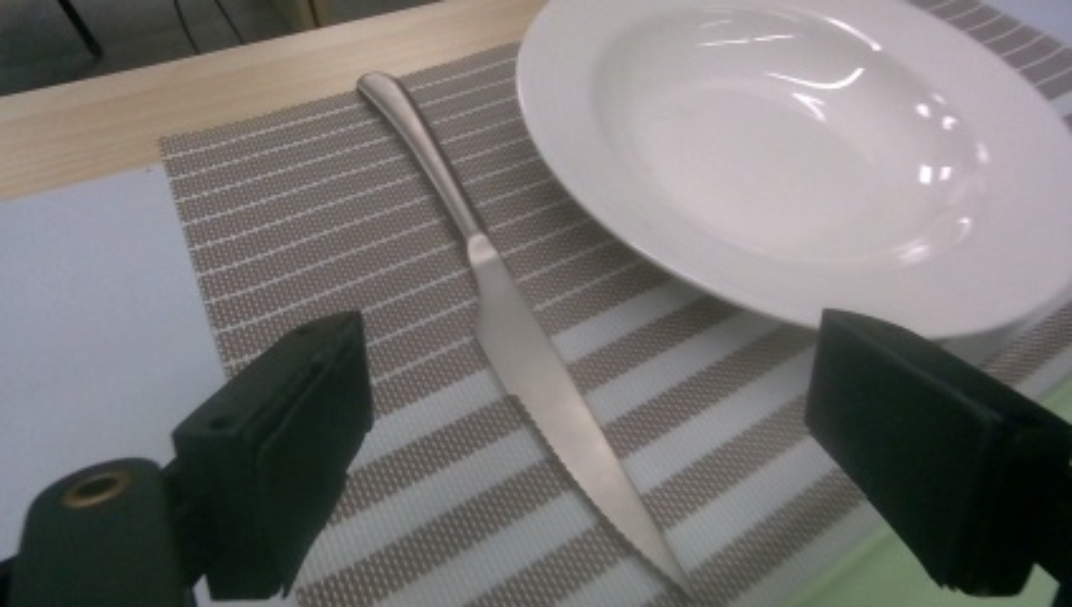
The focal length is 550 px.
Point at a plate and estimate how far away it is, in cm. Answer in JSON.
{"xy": [810, 140], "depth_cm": 23.7}
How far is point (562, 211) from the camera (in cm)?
21.3
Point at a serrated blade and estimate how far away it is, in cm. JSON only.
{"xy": [532, 342], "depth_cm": 17.7}
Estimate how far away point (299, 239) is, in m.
0.20
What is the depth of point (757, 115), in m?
0.24
